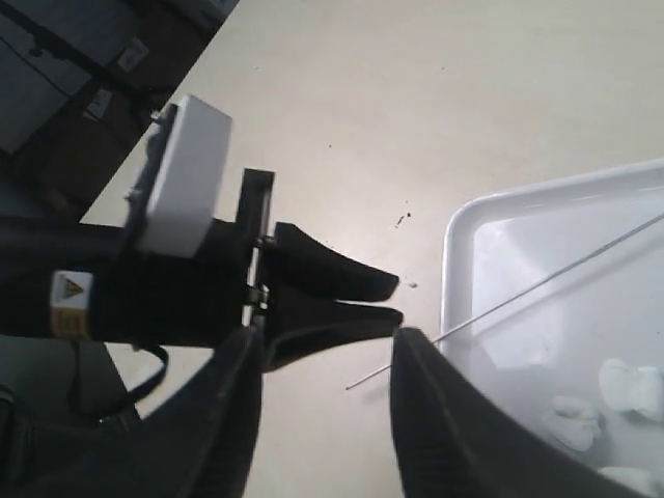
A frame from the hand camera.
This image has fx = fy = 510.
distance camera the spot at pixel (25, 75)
1.672 metres
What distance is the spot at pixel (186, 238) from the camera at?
0.195 metres
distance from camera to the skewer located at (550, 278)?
0.330 metres
